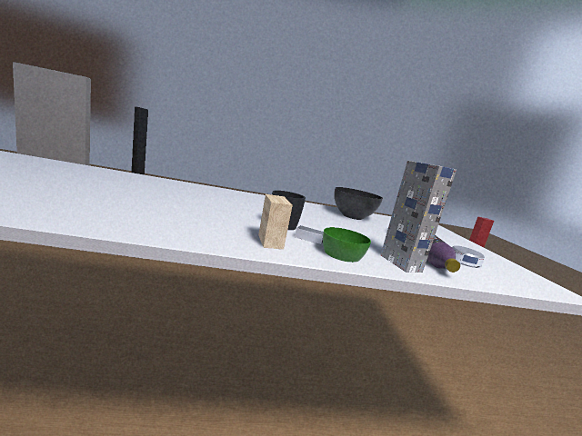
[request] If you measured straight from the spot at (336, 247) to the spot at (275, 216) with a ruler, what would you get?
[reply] 15cm
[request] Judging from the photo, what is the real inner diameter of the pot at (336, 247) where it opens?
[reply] 11cm
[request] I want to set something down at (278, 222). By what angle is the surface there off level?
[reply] 90 degrees
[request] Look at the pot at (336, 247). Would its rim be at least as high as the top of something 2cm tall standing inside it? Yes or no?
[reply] yes
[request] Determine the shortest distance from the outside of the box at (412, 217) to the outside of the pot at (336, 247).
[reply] 6cm
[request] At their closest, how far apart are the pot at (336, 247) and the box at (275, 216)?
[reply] 9cm
